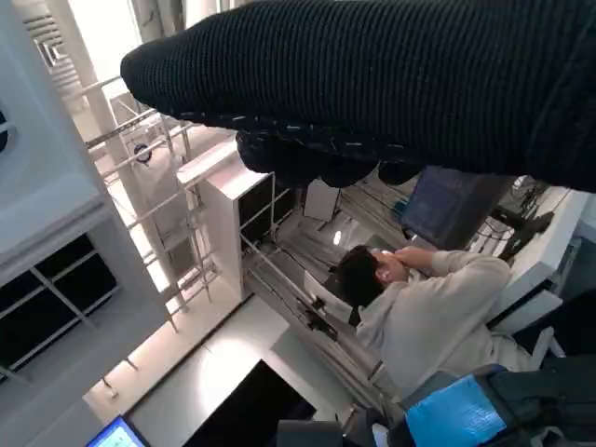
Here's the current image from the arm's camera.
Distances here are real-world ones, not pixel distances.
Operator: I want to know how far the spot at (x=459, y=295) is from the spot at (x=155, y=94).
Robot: Looks like 114.9 centimeters.
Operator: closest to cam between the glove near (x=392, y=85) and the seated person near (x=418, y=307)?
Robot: The glove is the nearer one.
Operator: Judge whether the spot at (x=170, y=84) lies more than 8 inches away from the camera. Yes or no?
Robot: no
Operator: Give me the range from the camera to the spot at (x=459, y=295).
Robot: 108.7 centimeters from the camera.
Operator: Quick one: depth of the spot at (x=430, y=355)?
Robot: I'd say 110.3 centimeters.
